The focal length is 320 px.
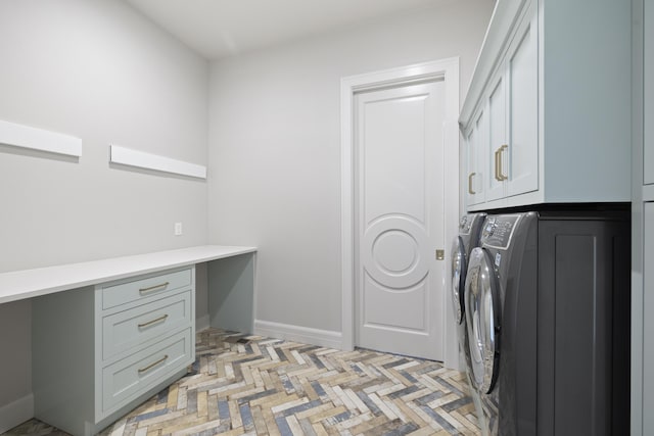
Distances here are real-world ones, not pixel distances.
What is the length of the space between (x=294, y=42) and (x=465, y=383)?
9.52 ft

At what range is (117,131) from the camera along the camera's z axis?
2.25 metres

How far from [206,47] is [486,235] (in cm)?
289

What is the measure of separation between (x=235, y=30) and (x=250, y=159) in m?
1.05

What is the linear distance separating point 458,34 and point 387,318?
2147 mm

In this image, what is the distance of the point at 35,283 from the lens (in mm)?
1405

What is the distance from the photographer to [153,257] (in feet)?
7.36

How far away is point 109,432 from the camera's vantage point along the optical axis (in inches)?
62.6

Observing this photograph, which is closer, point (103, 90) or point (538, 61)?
point (538, 61)

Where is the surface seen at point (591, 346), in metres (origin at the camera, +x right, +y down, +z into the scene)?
(0.70, 0.34, 0.85)

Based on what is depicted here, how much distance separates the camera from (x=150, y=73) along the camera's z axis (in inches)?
99.2

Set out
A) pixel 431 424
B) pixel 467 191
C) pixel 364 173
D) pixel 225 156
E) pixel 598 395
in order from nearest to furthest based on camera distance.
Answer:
1. pixel 598 395
2. pixel 431 424
3. pixel 467 191
4. pixel 364 173
5. pixel 225 156

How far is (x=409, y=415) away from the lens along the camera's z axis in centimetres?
174

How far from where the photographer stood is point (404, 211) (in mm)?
2447

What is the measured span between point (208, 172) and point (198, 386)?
189cm

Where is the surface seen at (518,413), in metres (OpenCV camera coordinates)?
(0.51, 0.52, 0.86)

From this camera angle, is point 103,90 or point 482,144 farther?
point 103,90

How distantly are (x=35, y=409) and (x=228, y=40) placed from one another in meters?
2.86

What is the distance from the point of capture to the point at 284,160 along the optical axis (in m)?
2.78

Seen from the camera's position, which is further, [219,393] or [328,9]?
[328,9]

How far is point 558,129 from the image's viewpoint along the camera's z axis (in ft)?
2.76

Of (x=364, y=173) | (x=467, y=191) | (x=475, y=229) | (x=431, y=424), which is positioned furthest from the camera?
(x=364, y=173)

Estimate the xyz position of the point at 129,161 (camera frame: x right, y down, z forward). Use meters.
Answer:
(-1.42, -0.40, 2.30)
